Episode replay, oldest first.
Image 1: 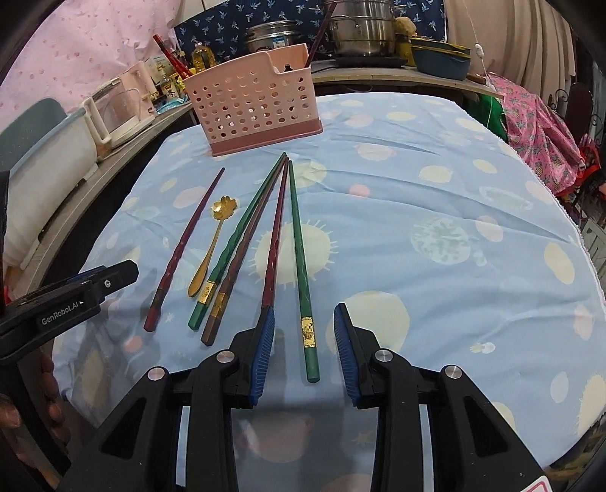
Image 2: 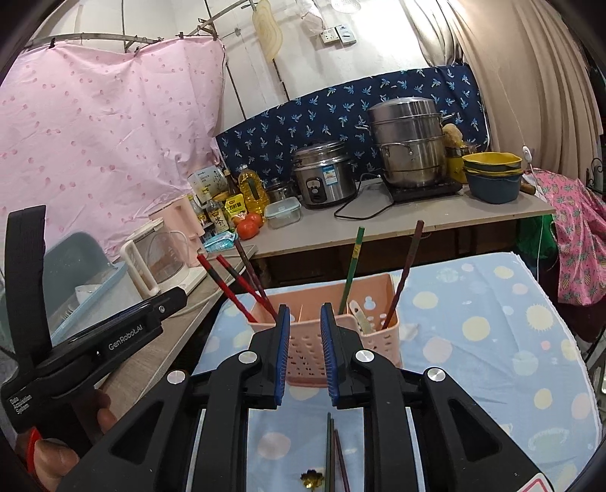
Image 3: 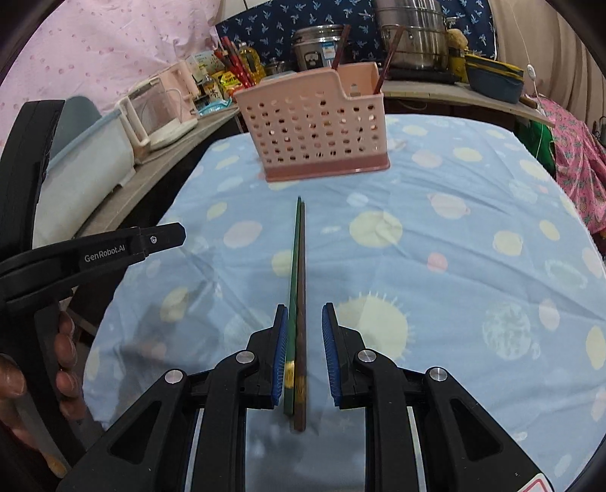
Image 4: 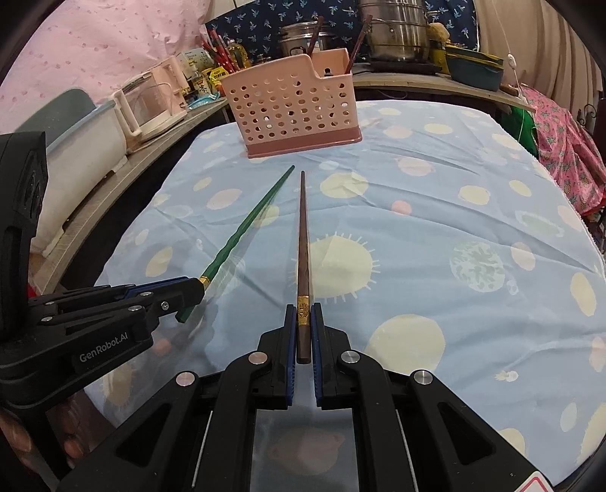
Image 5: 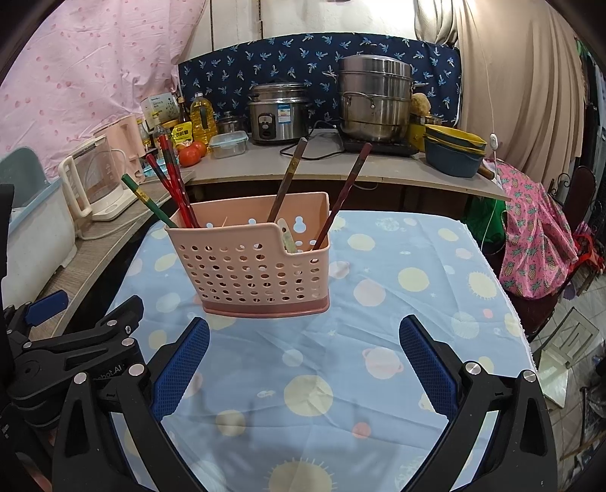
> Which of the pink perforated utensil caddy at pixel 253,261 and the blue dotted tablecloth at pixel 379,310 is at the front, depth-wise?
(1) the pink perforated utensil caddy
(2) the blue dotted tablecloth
1
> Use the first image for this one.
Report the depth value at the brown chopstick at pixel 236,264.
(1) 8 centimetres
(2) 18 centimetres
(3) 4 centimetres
2
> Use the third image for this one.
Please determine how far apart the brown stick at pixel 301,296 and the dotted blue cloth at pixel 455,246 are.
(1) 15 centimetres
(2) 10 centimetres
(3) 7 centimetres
1
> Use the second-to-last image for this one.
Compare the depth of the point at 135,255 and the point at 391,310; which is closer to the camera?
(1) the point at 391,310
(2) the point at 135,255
1
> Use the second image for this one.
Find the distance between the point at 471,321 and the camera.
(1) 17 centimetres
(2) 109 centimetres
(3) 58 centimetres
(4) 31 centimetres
4
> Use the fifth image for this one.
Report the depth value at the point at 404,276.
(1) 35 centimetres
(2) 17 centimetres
1
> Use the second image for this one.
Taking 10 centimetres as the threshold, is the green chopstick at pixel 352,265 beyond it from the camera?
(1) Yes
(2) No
1
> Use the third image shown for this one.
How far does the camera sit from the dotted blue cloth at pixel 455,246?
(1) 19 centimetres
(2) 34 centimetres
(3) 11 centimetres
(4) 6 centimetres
1
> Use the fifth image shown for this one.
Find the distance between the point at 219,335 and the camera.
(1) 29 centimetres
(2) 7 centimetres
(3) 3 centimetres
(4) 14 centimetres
1
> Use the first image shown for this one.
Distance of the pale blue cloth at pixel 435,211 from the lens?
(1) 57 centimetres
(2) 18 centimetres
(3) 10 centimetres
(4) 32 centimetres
2
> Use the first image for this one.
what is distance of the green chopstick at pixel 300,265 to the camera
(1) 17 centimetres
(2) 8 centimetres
1
